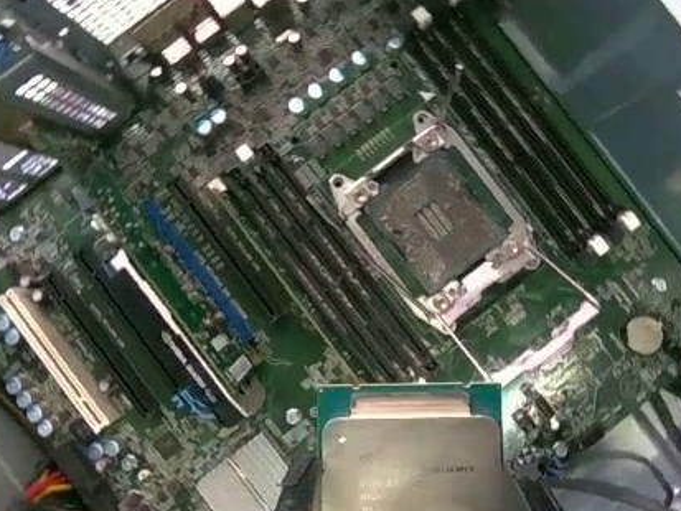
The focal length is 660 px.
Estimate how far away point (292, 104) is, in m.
0.337
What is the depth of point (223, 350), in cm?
29.2
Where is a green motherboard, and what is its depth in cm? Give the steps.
Position in the image: (352, 195)
Edge pixels: (91, 458), (553, 99)
Span in pixels = sqrt((553 - 91)**2 + (458 - 99)**2) = 585 px
Actual span ~ 30.2 cm
Depth = focal length * actual span / span in pixels = 660 * 30.2 / 585 = 34.1 cm
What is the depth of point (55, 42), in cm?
26.4
